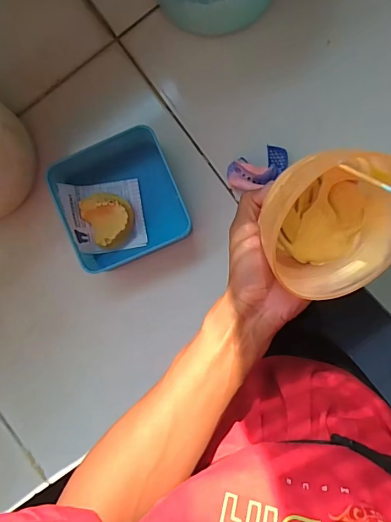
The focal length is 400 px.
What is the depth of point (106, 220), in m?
0.463
